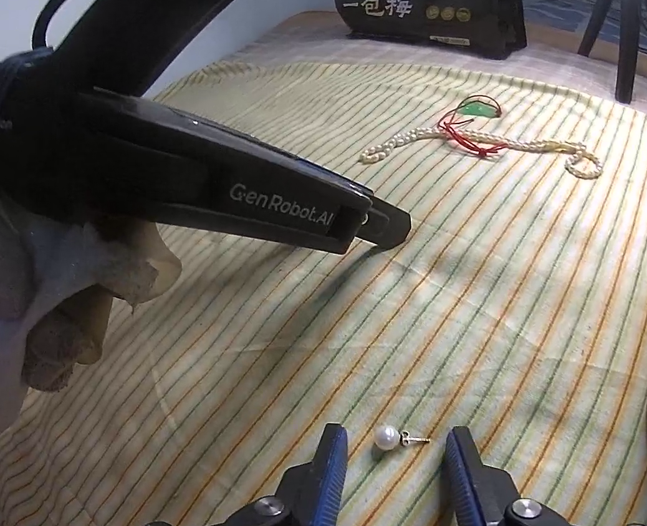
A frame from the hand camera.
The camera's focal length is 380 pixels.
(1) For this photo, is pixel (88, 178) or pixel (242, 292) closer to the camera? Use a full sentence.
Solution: When pixel (88, 178) and pixel (242, 292) are compared by distance to the camera, the closer is pixel (88, 178).
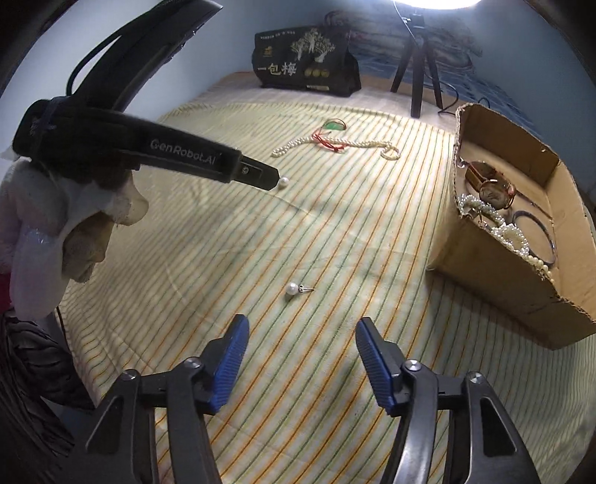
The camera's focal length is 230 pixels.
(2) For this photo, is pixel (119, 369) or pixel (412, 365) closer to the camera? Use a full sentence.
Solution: When pixel (119, 369) and pixel (412, 365) are compared by distance to the camera, the closer is pixel (412, 365).
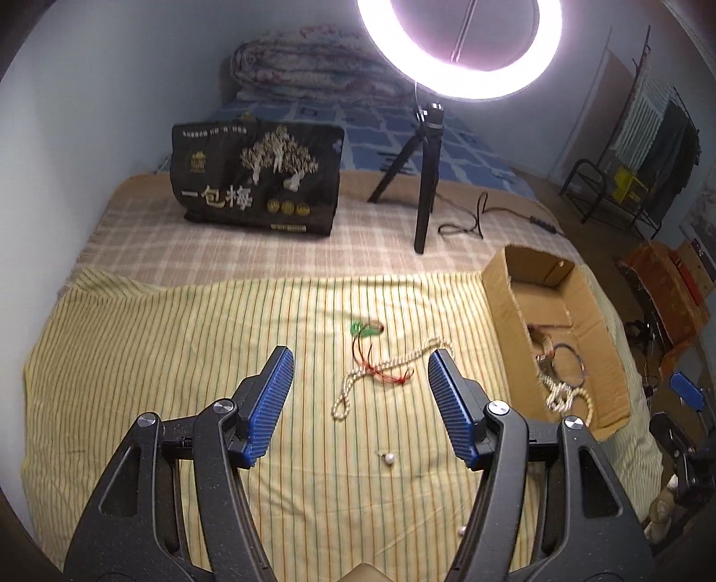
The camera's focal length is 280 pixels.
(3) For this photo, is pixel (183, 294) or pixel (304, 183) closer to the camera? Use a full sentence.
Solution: When pixel (183, 294) and pixel (304, 183) are compared by distance to the camera, the closer is pixel (183, 294).
